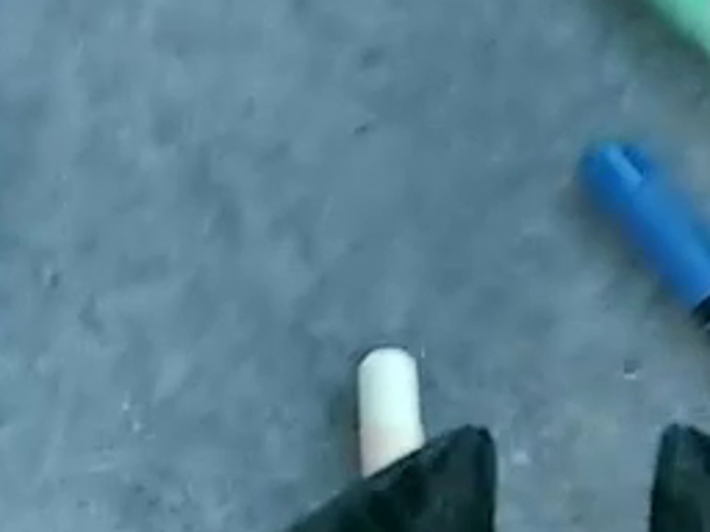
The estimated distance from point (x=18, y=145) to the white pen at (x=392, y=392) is 9.6 centimetres.
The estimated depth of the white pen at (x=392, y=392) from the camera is 25.6 centimetres.
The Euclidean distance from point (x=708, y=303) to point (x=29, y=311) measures 13.9 centimetres.
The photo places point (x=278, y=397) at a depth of 26.4 centimetres.
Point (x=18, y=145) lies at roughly 28.2 centimetres from the camera.
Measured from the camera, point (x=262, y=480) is 25.9 centimetres away.
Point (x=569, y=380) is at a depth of 26.1 centimetres.
